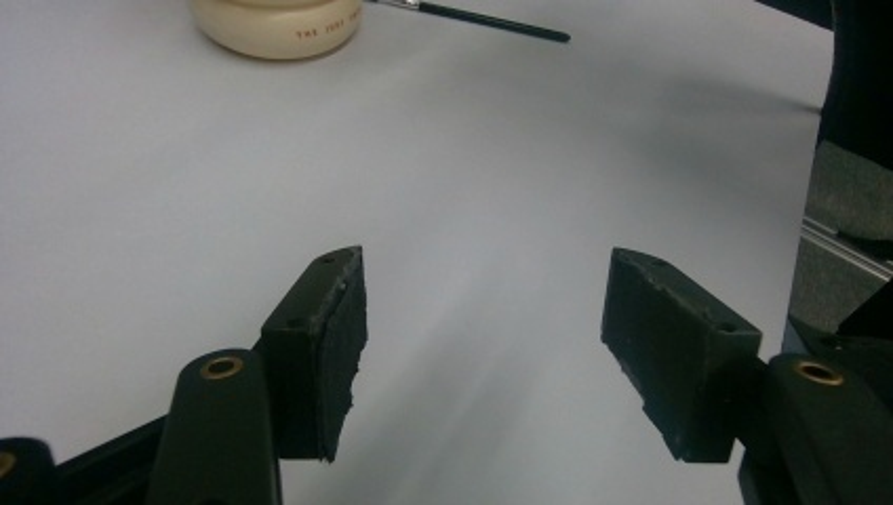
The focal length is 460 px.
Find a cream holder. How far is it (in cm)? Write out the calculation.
Position in the image: (268, 28)
Edge pixels: (203, 29), (354, 29)
Size in pixels = 354 - 203 = 151 px
True size ≈ 8.7 cm
Depth = focal length · true size / size in pixels = 460 · 8.7 / 151 = 26.5 cm
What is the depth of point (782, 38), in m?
0.39
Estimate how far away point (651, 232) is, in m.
0.24
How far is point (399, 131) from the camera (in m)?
0.26
